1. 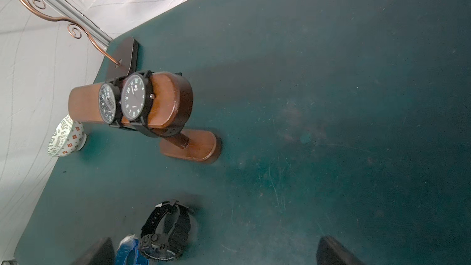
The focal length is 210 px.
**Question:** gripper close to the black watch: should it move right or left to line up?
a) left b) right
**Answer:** a

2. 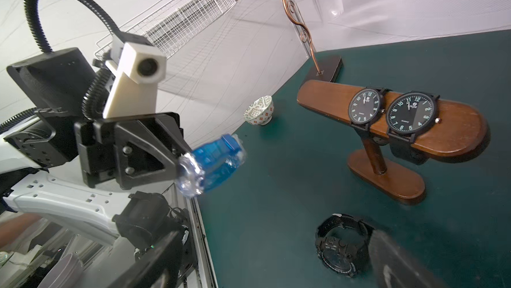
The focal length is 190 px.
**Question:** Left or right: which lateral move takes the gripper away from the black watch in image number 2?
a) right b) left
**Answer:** b

